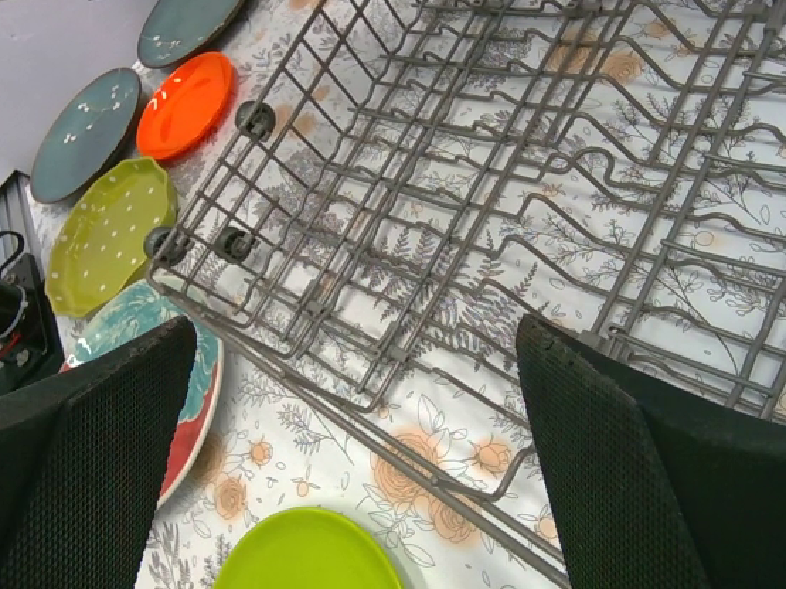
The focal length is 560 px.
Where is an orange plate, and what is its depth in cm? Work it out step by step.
Location: (190, 104)
Endpoints: (141, 152), (230, 63)
Apparent span = √((230 − 141)² + (152 − 63)²) = 126 px
True span ≈ 14.8 cm
Depth = focal length × true span / apparent span = 560 × 14.8 / 126 = 65.8 cm
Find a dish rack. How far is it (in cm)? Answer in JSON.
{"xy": [482, 143], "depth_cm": 41.1}
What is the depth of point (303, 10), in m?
0.629
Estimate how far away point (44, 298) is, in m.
0.660
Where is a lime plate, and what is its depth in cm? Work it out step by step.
Location: (98, 256)
Endpoints: (62, 313), (155, 163)
Apparent span = √((155 − 62)² + (313 − 163)²) = 176 px
True span ≈ 19.1 cm
Depth = focal length × true span / apparent span = 560 × 19.1 / 176 = 60.8 cm
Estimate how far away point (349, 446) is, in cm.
36.5
